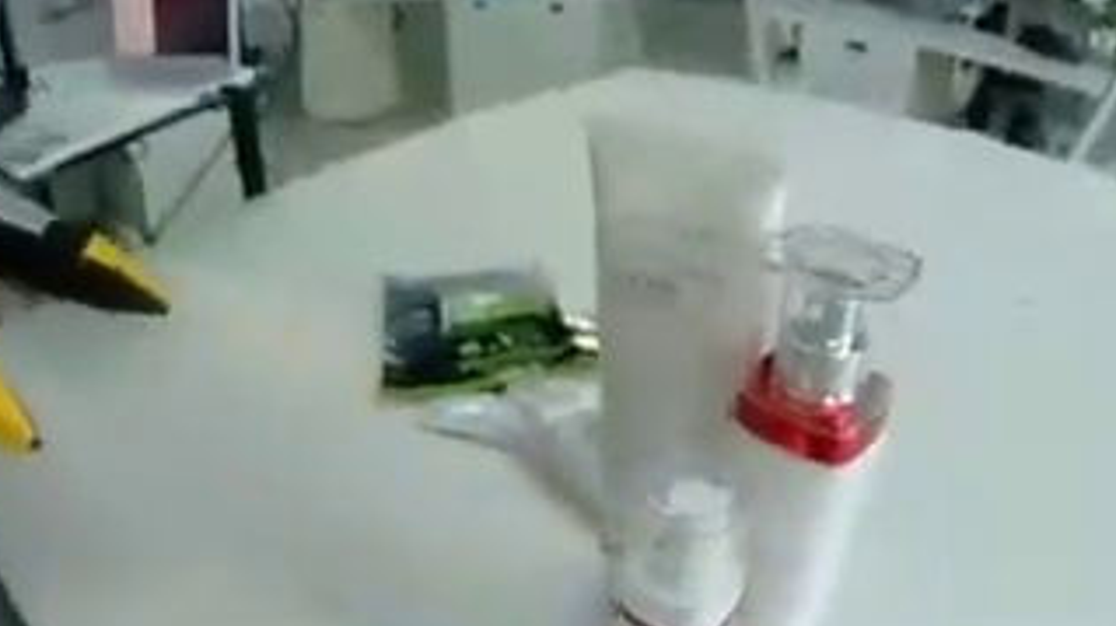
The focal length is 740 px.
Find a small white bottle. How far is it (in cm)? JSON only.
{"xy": [676, 578], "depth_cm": 17.5}
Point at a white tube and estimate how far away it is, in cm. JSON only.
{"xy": [683, 204], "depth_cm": 19.6}
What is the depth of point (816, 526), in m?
0.194
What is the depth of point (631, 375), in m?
0.229
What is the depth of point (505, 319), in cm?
48.2
